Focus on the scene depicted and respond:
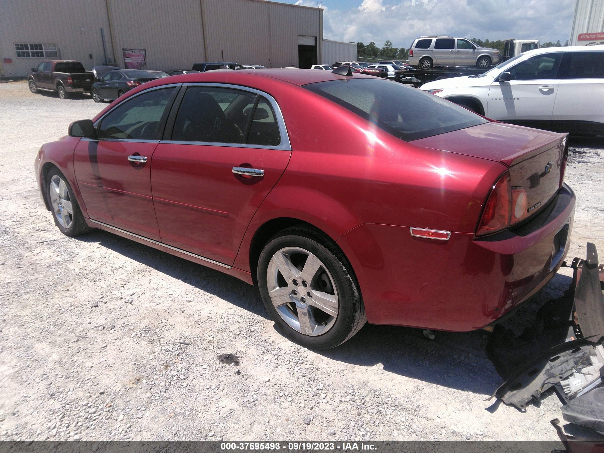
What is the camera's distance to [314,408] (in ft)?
7.95

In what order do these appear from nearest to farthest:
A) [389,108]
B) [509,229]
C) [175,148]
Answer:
[509,229]
[389,108]
[175,148]

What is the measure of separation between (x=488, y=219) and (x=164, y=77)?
2.75 m

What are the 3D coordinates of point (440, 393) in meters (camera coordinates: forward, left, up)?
(2.51, -0.78, -0.94)

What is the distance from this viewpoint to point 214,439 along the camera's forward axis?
87.6 inches

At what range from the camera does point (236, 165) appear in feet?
9.66

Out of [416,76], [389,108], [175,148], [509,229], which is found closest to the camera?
[509,229]

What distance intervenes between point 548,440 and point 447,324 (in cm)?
69

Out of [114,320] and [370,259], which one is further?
[114,320]

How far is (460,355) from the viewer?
9.26 ft

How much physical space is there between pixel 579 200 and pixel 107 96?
2051cm

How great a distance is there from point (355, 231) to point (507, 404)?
1217mm

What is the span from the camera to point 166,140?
11.5 feet

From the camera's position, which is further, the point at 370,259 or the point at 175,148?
the point at 175,148

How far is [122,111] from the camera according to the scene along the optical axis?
406 centimetres

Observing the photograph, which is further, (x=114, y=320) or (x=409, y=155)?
(x=114, y=320)

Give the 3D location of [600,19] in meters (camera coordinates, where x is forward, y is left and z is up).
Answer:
(16.14, -10.83, 7.51)

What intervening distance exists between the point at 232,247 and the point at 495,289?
1737 millimetres

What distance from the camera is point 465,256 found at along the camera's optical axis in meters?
2.15

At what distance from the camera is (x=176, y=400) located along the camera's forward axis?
8.18ft

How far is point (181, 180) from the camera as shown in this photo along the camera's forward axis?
3324 mm

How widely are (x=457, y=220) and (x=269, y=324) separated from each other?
5.43 ft

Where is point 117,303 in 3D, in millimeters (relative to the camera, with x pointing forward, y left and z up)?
(3541, 1470, -609)
